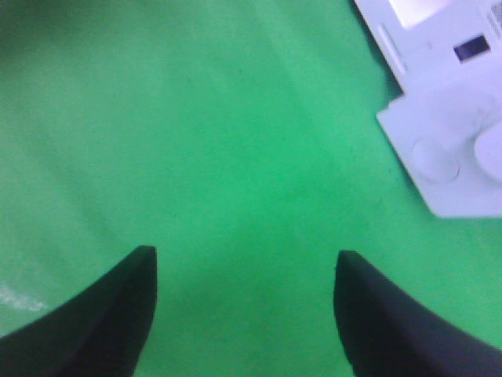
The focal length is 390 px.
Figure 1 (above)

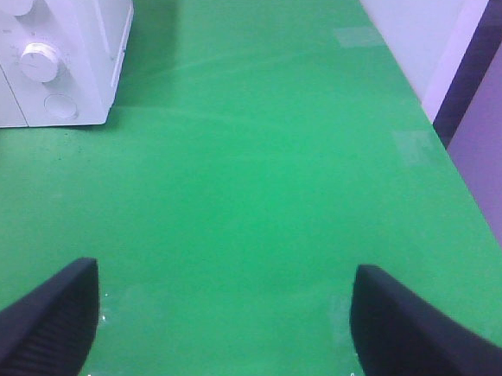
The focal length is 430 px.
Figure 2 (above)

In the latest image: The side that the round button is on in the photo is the left.
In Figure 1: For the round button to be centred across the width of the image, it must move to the left.
